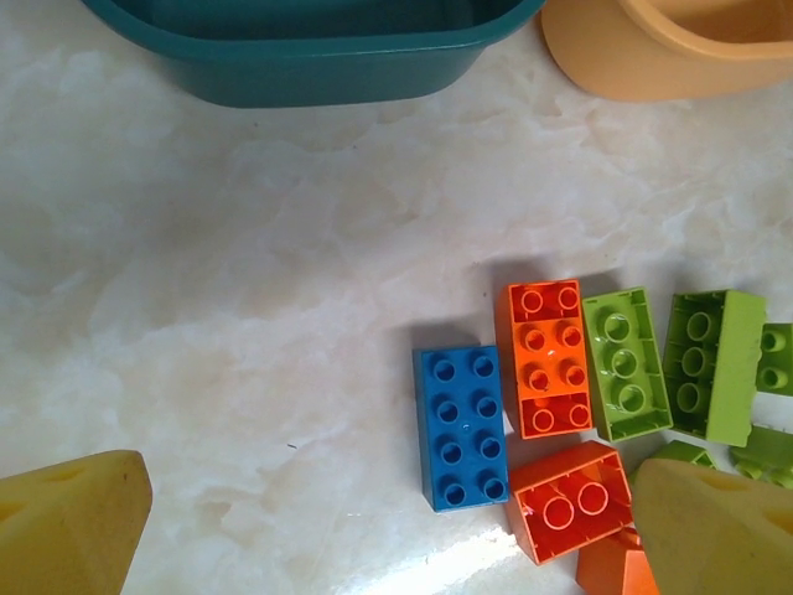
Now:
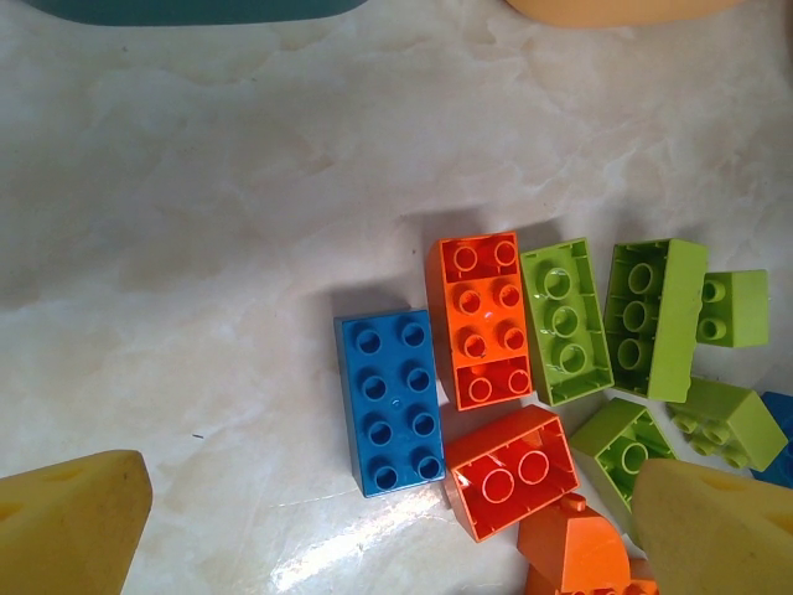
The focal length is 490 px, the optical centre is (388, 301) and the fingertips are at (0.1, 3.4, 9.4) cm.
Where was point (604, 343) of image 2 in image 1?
[662, 386]
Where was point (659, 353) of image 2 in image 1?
[717, 397]
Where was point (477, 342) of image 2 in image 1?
[541, 377]
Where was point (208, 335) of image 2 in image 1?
[306, 358]
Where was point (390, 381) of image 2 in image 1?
[462, 406]
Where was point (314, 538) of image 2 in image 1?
[385, 549]
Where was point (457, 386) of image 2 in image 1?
[522, 416]
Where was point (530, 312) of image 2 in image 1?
[591, 354]
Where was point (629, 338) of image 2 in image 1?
[688, 382]
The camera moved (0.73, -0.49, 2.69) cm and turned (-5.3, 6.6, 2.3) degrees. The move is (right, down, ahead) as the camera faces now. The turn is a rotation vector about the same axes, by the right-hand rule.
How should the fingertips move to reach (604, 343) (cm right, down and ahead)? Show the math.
Match in image 1: (662, 386)
Lens distortion: small
With the camera's turn undone = (662, 386) rotated by (5.3, -6.6, -2.3) degrees = (592, 327)
Shift in y = 327 - 343 = -16 px
Pixels from centre = 327 - 301 = 26 px
Depth = (focal length * move down - pixels from centre * move ahead) / shift = (490 * (-0.49) - 26 * 2.69) / (-16) = (-240.1 - 69.94) / (-16) = -310.04 / (-16) = 19.4 cm
Right of the camera = (x - centre x) * depth / focal length = (604 - 388) * 19.4 / 490 = 8.6 cm
Down from the camera = (y - centre y) * depth / focal length = (343 - 301) * 19.4 / 490 = 1.7 cm
From the fingertips = (right, down, depth) - fingertips = (8.6, 1.7, 19.4) - (0.1, 3.4, 9.4) = (8.5, -1.7, 10.0) cm
Between the fingers? no
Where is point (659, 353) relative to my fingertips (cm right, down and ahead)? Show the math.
Match in image 1: (717, 397)
Lens distortion: small, but the point shifts too little to triangulate reliably
Depth ≈ 18.8 cm
Right of the camera = (x - centre x) * depth / focal length = (659 - 388) * 18.8 / 490 = 10.4 cm
Down from the camera = (y - centre y) * depth / focal length = (353 - 301) * 18.8 / 490 = 2.0 cm
From the fingertips = (right, down, depth) - fingertips = (10.4, 2.0, 18.8) - (0.1, 3.4, 9.4) = (10.3, -1.4, 9.4) cm
Between the fingers? no
